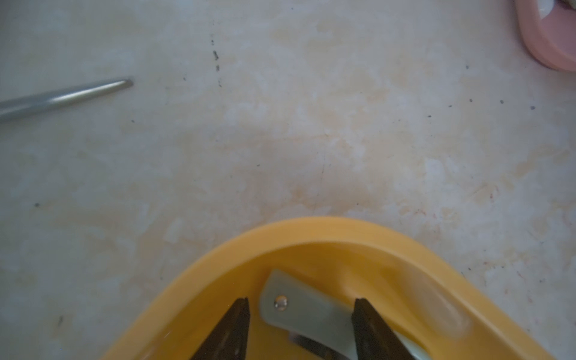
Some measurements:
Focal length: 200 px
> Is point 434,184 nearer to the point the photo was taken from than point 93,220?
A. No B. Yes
A.
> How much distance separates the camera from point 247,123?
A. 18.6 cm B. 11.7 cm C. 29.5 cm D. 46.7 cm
B.
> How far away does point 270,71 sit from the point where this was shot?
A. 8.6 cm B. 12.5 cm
B.
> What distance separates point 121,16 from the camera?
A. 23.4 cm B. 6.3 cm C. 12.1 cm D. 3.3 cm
C.
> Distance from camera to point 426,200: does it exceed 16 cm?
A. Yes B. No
B.
